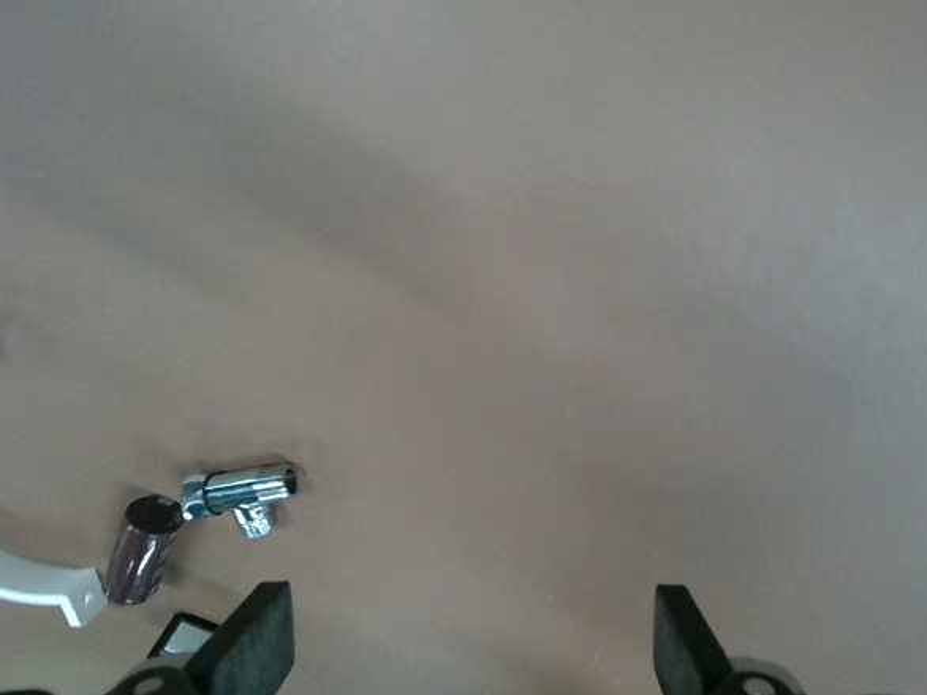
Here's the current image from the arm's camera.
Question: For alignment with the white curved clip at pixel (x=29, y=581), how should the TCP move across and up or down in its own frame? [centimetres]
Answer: 28.0 cm left, 7.3 cm down.

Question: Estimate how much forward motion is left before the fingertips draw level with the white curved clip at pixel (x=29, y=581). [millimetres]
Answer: 196 mm.

